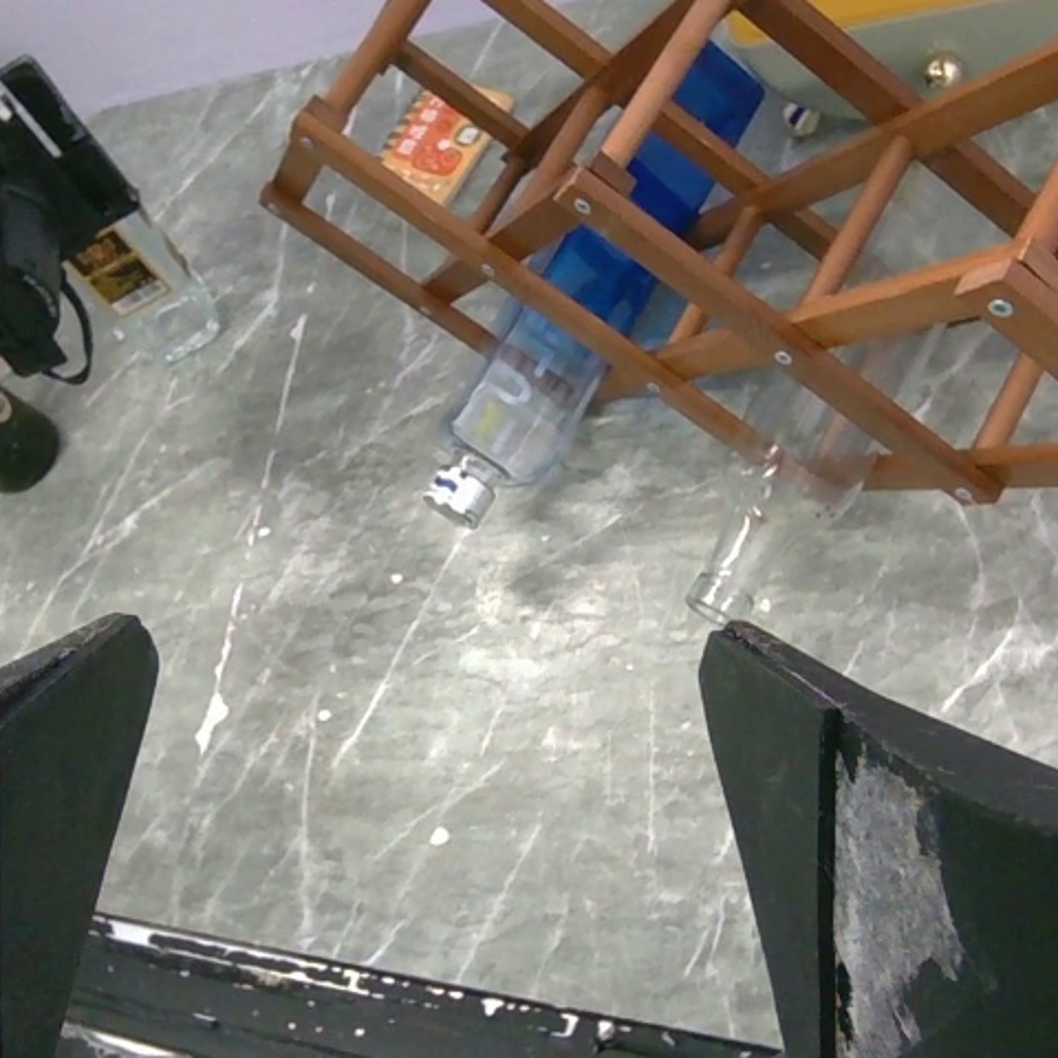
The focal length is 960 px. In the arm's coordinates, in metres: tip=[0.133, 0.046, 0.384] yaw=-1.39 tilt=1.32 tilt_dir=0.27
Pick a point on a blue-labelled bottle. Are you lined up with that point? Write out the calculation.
Blue-labelled bottle: pixel (547, 353)
Going straight down, the gripper lands at: (727, 865)
Gap right in the picture ≈ -0.054 m
Gap up in the picture ≈ 0.254 m
Picture right, in the arm's axes = (cos(yaw), sin(yaw)) = (cos(-1.39), sin(-1.39)) = (0.180, -0.984)
Picture up, in the arm's axes = (-sin(yaw), cos(yaw)) = (0.984, 0.180)
Move = gap right * picture right + gap up * picture up = -0.054 * (0.180, -0.984) + 0.254 * (0.984, 0.180) = (0.240, 0.099) m
Goal = tip + move = (0.133, 0.046) + (0.240, 0.099) = (0.373, 0.145) m
Distance to move = sqrt(0.240^2 + 0.099^2) = 0.260 m
Lined up (within 0.02 m)? 0.260 >= 0.02, so no
